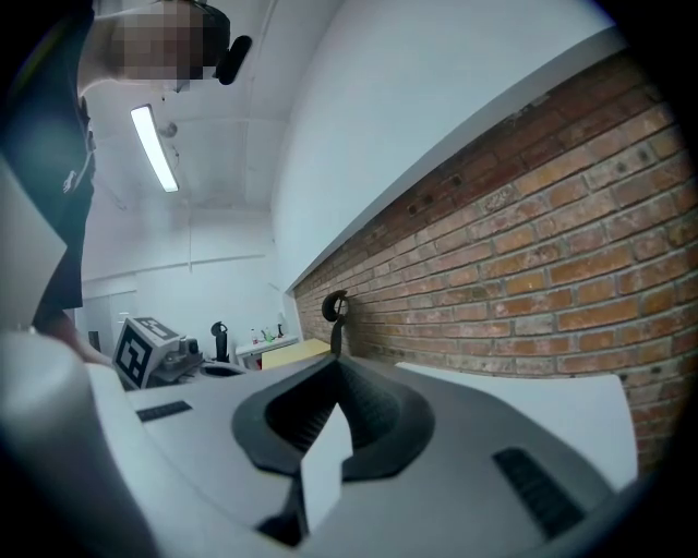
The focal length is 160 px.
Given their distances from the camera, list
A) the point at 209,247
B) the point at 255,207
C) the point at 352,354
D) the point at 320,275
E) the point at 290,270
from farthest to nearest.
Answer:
the point at 255,207, the point at 209,247, the point at 290,270, the point at 320,275, the point at 352,354

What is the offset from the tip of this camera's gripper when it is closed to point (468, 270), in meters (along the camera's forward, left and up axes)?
(0.324, -0.372, 0.075)

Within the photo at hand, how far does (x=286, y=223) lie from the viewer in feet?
5.525

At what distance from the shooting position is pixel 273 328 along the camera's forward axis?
209.6 centimetres

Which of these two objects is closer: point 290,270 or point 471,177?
point 471,177

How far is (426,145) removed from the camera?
342mm

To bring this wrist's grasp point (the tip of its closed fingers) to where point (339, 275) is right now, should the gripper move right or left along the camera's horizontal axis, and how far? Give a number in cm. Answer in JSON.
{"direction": "left", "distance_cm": 4.3}

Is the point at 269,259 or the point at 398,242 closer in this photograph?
the point at 398,242

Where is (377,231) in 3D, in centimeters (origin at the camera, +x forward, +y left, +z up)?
(74.6, -14.4, 21.7)

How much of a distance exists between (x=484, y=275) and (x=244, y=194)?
116.51 inches

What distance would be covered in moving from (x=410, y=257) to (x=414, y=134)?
1.371 feet

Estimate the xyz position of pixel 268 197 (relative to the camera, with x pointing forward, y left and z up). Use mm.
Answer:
(2455, 1310, 1346)

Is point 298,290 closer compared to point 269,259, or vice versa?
point 298,290

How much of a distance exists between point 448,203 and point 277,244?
2.232 meters

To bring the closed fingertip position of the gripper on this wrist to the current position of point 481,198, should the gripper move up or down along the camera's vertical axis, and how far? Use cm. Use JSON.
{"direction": "up", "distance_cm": 27.6}

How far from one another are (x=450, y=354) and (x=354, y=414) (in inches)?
22.72

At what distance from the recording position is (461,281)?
45.1cm

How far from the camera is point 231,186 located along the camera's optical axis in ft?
6.322

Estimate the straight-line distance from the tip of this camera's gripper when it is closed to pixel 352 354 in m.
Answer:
1.074

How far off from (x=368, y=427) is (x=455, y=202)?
57.8 centimetres

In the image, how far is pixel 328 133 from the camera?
736 millimetres

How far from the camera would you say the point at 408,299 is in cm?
64.4

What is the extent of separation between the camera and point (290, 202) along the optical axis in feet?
4.781

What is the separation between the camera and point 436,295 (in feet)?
1.744

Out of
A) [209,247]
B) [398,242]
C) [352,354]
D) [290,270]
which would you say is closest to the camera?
[398,242]

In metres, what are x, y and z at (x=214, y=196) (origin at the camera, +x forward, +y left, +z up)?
(1.948, 2.009, 1.233)

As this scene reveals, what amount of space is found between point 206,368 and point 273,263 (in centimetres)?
241.3
